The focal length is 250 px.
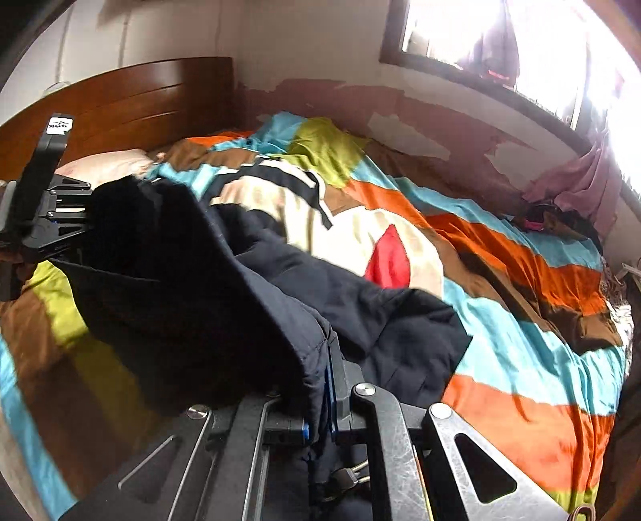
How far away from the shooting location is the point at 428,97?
0.703 meters

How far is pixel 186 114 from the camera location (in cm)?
92.0

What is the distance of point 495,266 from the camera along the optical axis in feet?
1.663

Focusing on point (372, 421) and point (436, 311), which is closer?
point (372, 421)

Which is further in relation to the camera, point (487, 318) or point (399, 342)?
point (487, 318)

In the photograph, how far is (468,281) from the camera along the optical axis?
48.9 cm

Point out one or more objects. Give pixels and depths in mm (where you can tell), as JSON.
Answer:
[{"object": "headboard", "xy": [132, 104]}, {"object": "window", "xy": [500, 36]}, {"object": "dark jacket", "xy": [208, 304]}, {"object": "bed", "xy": [521, 320], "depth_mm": 410}]

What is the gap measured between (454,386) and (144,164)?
1.057m

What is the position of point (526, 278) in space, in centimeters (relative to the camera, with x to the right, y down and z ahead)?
(55.5, -0.1, 47.5)

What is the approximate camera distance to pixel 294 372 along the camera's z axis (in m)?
0.083

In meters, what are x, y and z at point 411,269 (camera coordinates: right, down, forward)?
(0.187, -0.018, 0.463)

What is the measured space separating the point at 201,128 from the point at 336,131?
0.763m

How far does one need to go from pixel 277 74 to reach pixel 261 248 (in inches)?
46.78

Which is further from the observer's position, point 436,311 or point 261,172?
point 261,172

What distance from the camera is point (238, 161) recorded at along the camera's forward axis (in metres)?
0.618

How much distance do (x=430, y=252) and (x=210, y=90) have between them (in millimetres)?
1336

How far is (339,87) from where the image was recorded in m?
0.863

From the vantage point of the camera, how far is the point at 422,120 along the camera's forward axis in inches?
30.71
